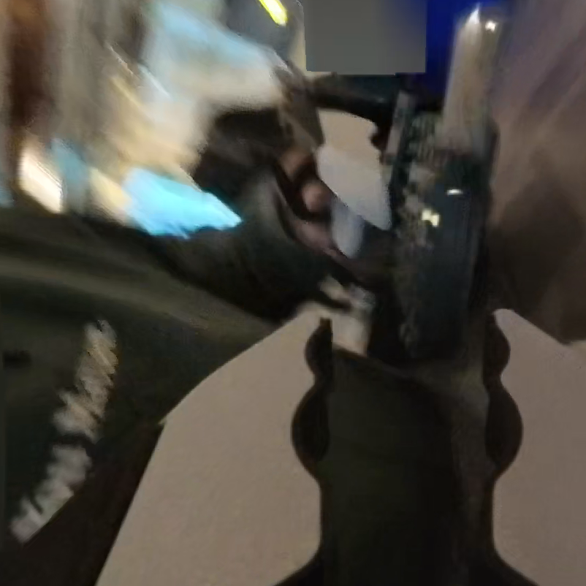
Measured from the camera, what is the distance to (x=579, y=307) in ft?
0.726

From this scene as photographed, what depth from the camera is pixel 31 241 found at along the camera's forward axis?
41.7cm

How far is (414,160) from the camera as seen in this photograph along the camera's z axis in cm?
21.2

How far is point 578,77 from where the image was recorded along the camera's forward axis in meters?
0.291

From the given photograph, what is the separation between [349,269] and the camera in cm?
36.3

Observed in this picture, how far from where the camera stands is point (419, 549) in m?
0.254
